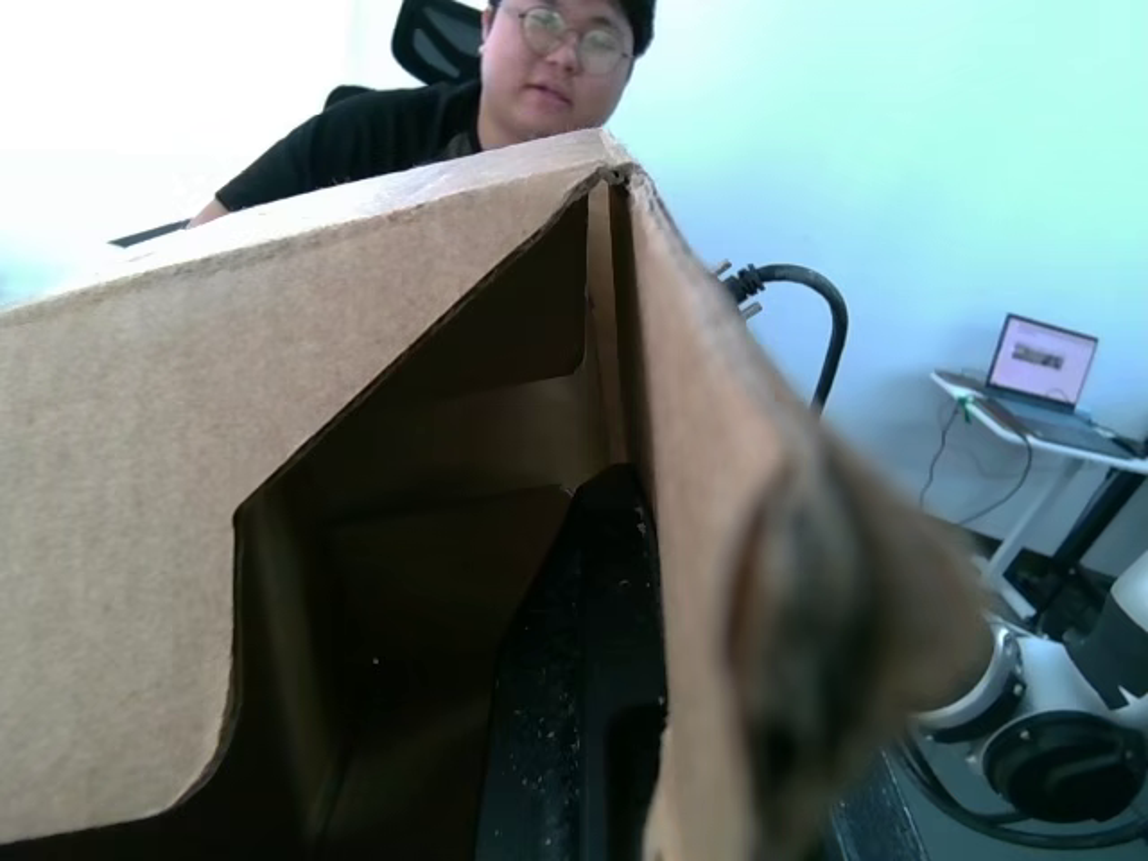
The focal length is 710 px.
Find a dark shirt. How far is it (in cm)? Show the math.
Position in the image: (397, 130)
Edge pixels: (252, 163), (478, 108)
Size in pixels = √((478 − 252)² + (163 − 108)²) = 233 px
True size ≈ 31.1 cm
Depth = focal length × true size ÷ size in pixels = 710 × 31.1 ÷ 233 = 94.8 cm
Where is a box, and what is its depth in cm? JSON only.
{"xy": [300, 443], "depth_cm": 5.5}
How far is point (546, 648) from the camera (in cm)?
6.2
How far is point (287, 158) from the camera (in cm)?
92.1
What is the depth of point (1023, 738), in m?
0.322
